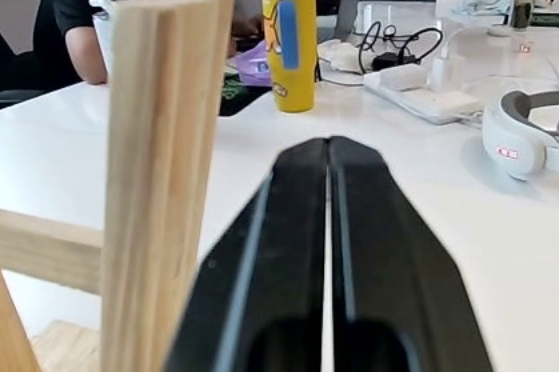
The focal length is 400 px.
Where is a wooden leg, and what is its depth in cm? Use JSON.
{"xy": [170, 40], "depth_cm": 10.9}
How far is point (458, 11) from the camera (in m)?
1.54
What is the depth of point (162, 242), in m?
0.13
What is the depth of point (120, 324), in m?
0.14
